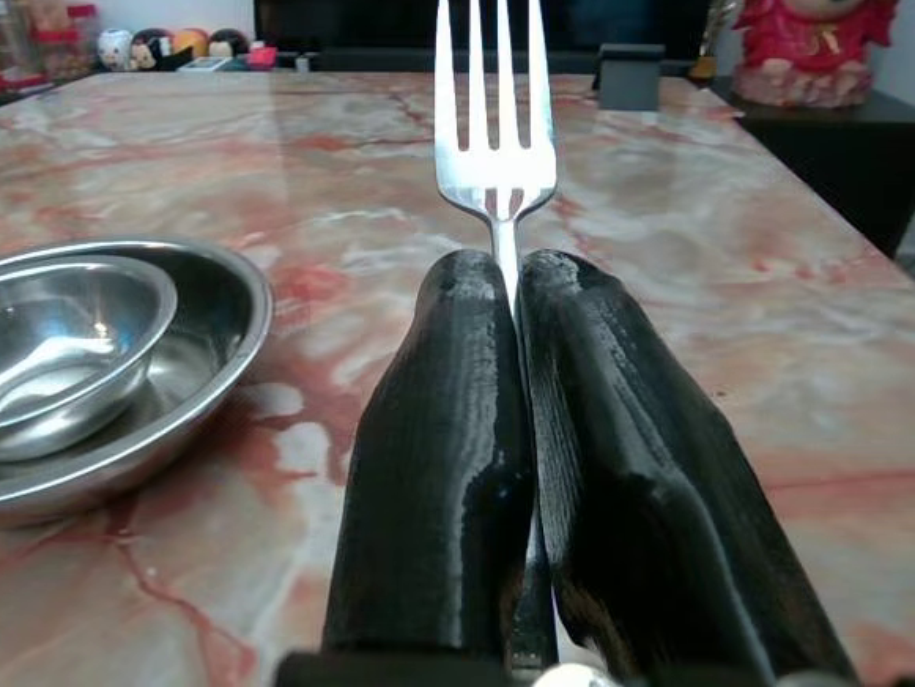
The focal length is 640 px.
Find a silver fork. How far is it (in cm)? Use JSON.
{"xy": [500, 183], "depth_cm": 12.3}
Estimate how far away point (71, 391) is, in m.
0.218
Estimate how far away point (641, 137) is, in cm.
62.0
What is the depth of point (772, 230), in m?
0.426
